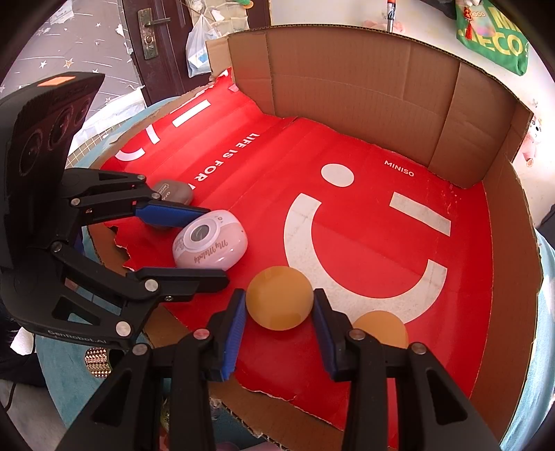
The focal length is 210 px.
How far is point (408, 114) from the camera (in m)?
0.157
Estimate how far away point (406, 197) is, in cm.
16.9
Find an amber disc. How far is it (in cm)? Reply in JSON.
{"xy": [279, 297], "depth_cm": 11.4}
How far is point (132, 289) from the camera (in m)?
0.081
